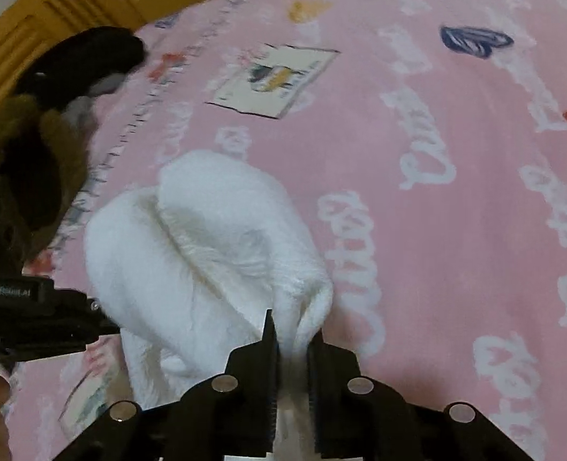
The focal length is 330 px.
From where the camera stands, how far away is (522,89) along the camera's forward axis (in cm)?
29.1

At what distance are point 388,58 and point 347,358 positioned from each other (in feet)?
1.447

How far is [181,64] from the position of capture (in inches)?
26.56

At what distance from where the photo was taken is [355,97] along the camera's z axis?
0.389 m

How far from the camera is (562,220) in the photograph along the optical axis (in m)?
0.213

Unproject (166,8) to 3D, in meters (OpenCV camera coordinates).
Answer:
(-0.538, -1.008, 1.182)

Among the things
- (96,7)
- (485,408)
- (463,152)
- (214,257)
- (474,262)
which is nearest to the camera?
(214,257)

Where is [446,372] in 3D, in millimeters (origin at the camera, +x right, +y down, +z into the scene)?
(120, 105, 207)

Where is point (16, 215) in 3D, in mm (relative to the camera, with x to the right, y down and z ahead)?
(-507, -32, 475)

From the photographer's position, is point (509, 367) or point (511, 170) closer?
point (509, 367)

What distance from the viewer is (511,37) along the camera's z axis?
0.337 meters

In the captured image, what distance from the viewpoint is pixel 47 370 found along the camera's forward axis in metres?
0.382

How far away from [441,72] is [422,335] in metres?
0.327

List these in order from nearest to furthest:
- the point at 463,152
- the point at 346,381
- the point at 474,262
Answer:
the point at 346,381, the point at 474,262, the point at 463,152

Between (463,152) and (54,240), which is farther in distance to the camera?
(54,240)

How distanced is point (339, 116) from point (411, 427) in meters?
0.372

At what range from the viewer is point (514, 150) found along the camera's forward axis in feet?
0.868

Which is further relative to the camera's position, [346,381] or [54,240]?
[54,240]

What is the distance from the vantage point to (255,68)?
52.2 cm

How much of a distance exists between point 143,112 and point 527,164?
2.196 ft

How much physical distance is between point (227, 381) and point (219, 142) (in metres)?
0.414

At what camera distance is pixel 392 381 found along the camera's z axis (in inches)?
8.72

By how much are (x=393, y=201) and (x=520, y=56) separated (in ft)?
0.994
